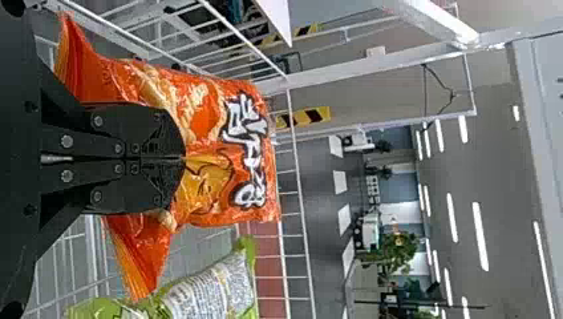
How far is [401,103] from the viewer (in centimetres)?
183.7

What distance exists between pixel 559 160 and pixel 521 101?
67mm

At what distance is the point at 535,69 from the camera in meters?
0.29

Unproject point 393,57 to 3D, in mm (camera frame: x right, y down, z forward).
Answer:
(126, -113, 323)

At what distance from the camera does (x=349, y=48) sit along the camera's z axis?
1.97 metres

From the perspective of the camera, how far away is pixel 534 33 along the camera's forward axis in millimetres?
289

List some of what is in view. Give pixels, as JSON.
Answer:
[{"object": "orange bag", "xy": [205, 116]}]

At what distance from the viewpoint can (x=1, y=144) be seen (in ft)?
0.32

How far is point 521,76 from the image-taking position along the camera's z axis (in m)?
0.29

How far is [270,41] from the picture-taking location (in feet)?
6.74

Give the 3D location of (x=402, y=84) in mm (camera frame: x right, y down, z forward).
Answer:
(777, -473, 1834)

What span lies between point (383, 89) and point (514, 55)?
5.483 feet

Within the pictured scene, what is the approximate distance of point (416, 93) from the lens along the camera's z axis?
71.03 inches
